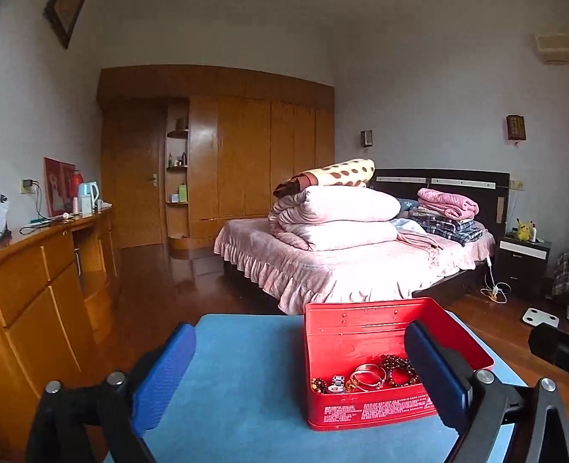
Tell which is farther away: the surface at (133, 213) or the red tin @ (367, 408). surface at (133, 213)
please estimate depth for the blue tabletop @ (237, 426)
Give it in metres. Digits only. 0.25
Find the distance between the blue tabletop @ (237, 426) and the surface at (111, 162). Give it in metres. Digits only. 3.99
